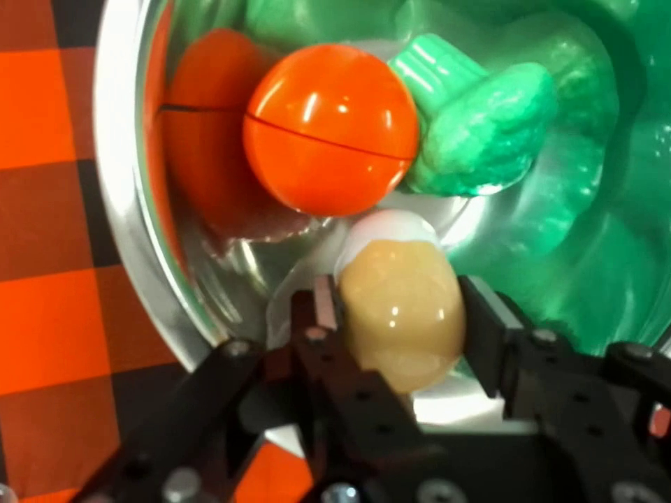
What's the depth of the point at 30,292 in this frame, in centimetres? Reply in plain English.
From where the picture was taken, the point at 30,292 is about 17.7 cm away.

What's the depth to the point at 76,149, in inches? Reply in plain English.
The z-distance from the camera to the point at 76,149 is 7.0 in.

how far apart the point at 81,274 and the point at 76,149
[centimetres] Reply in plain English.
A straight line from the point at 81,274 to the point at 76,149 would be 4.5 cm long.

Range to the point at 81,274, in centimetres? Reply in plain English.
The z-distance from the camera to the point at 81,274 is 18.2 cm.

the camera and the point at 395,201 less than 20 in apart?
Yes.

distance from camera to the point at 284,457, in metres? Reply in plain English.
Measured from the camera, the point at 284,457 is 0.206 m away.

